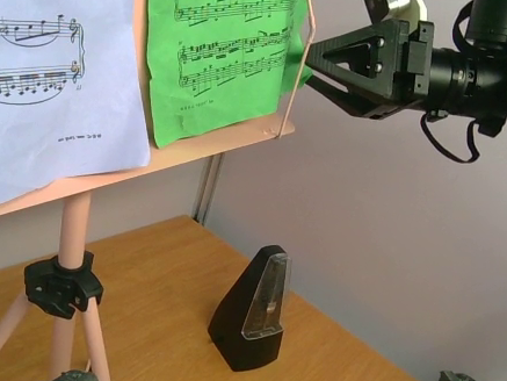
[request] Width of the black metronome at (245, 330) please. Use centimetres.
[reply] About 9.9 centimetres.
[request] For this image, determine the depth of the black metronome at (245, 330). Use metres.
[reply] 0.704 metres.
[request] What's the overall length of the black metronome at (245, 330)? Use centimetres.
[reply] Estimated 18.6 centimetres.
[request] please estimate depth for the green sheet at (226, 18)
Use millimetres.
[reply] Roughly 298 millimetres.
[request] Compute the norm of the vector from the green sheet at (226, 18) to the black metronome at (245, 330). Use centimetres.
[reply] About 49.9 centimetres apart.
